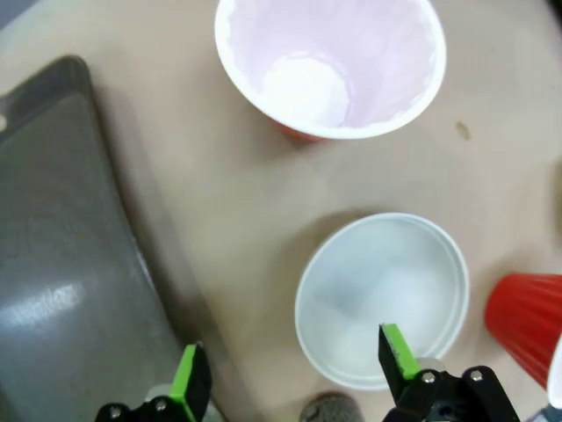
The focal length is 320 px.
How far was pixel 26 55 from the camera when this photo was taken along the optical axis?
0.174 meters

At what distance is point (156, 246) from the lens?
0.204 meters

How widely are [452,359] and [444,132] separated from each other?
0.210 m

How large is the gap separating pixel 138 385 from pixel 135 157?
172mm

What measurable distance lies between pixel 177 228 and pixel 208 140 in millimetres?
62

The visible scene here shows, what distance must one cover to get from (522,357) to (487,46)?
0.925ft

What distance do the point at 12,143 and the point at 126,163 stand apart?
104 mm

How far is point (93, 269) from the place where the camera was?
0.198 metres

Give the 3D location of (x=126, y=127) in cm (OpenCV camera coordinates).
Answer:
(-10.0, -6.1, 19.4)

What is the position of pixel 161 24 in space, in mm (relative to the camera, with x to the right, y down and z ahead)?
(-81, -139, 190)

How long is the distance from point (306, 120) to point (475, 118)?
159 mm

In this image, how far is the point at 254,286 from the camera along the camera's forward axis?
21.7 cm

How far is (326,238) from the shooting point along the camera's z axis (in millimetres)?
221

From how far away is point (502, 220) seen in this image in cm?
24.6

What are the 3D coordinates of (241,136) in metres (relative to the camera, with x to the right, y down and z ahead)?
(-0.022, -0.054, 0.207)

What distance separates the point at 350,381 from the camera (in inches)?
8.57

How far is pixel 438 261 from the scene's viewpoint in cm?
23.6

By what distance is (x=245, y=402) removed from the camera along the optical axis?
22.5 cm
